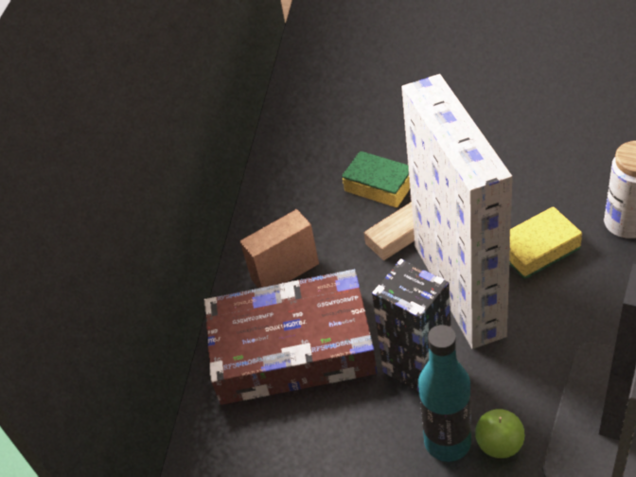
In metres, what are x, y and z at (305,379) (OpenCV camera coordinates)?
(-0.017, 0.191, 1.245)

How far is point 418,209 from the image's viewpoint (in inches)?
51.35

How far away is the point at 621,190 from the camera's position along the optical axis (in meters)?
1.294

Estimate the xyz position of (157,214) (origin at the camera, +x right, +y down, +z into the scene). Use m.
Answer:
(-0.264, -0.040, 1.499)

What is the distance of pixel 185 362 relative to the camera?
5.405ft

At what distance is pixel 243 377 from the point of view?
4.005ft

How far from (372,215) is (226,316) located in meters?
0.313

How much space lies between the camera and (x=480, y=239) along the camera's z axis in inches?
43.47

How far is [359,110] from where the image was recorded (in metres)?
1.634

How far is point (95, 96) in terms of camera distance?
125.8 centimetres

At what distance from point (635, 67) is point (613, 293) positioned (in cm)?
50.8

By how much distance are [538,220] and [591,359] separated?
0.237 m

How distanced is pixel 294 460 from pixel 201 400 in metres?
0.167

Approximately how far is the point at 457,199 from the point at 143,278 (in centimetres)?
57.5

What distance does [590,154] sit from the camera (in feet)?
4.873

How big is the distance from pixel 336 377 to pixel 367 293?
0.516ft

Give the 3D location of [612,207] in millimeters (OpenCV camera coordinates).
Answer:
(426, -44, 1332)

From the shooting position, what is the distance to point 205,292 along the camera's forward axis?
1757mm
